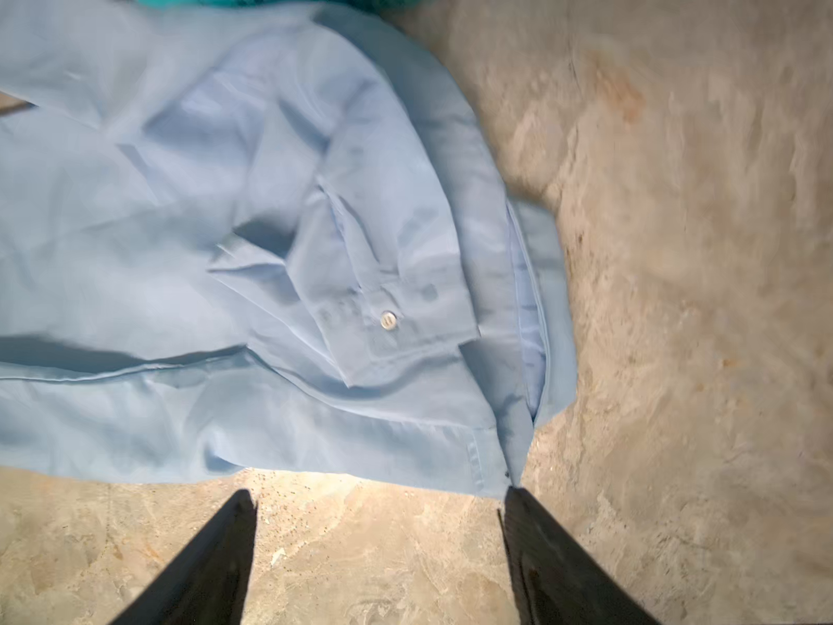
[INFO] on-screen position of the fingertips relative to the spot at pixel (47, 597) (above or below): above
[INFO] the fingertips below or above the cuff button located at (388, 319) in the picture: below
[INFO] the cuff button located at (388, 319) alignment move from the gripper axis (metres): right: 0.013, down: 0.039
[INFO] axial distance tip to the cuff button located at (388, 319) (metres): 0.171
